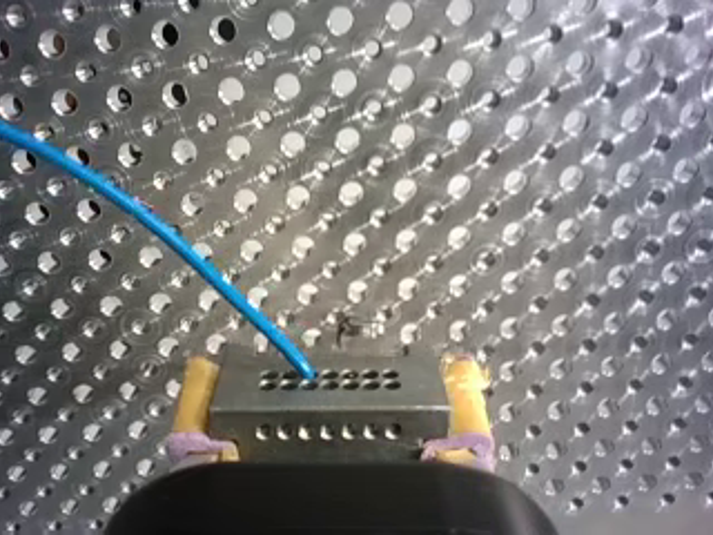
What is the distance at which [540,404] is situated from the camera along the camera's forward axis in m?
0.311

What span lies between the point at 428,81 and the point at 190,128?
9.3 cm

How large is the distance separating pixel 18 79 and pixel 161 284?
0.313 feet

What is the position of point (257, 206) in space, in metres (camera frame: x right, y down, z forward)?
(-0.040, -0.025, 0.272)

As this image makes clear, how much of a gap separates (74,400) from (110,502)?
0.059m

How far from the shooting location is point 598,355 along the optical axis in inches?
11.95

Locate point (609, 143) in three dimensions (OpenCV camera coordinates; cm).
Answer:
(9.8, -4.8, 27.0)

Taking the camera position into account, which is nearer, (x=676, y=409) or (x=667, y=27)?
(x=667, y=27)

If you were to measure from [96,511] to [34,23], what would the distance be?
0.743 feet

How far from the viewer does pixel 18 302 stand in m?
0.284

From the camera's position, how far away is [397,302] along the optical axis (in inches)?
11.42

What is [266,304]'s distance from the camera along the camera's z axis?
0.289 m

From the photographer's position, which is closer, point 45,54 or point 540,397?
point 45,54

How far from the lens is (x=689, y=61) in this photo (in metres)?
0.258

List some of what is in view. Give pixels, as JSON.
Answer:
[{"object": "grey metal connector", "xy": [328, 406]}, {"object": "blue cable", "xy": [105, 195]}]

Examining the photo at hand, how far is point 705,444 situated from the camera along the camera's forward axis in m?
0.323

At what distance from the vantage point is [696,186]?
0.908ft
